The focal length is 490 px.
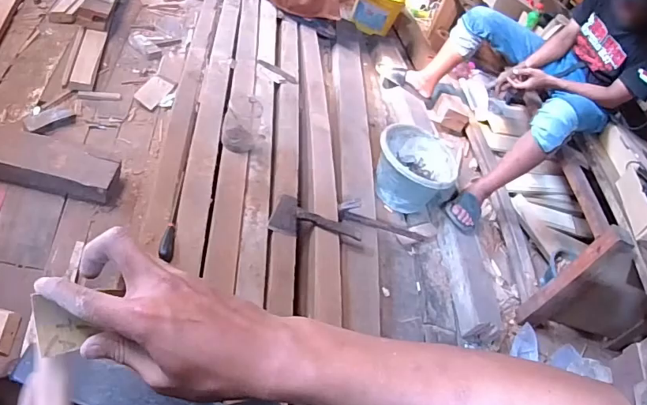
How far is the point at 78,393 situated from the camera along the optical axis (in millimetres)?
370

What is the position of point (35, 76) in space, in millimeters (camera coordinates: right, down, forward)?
(-942, -480, 1420)

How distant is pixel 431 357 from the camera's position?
28.8 cm

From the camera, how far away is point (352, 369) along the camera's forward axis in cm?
27.8

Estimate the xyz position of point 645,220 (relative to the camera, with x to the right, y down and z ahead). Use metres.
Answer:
(1.016, -0.005, 1.275)

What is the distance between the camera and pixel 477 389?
0.269 meters

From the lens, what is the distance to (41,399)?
278 millimetres

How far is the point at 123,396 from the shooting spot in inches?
14.94

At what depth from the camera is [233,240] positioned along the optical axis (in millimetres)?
1162

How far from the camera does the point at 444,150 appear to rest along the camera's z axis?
1.646m

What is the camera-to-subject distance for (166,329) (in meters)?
0.269
